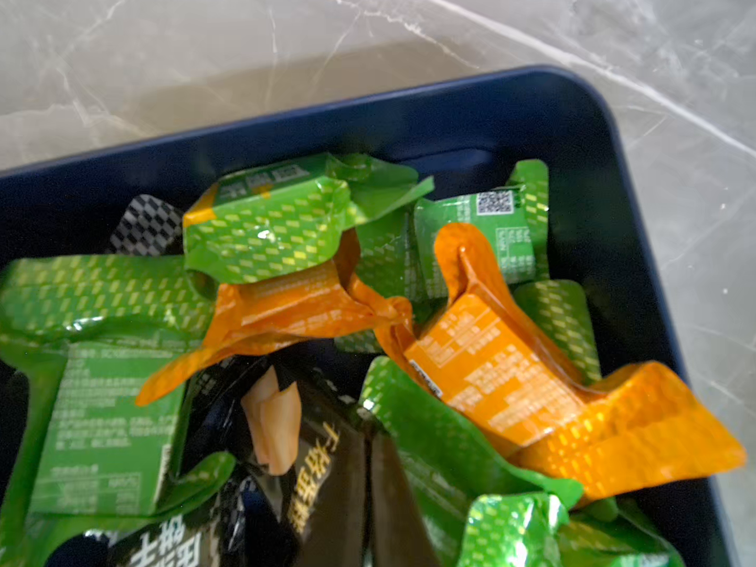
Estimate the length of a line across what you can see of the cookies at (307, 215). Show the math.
True span ≈ 3.3 cm
Edges: (295, 159), (318, 265)
Span in the image = √((318 - 295)² + (265 - 159)²) = 108 px
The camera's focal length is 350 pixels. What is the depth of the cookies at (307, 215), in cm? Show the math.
Depth = focal length × true span / span in the image = 350 × 3.3 / 108 = 10.7 cm
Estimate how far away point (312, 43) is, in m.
0.159
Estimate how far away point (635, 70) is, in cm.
16.2
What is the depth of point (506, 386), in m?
0.098
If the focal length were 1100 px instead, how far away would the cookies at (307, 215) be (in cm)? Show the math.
Depth = focal length × true span / span in the image = 1100 × 3.3 / 108 = 33.6 cm
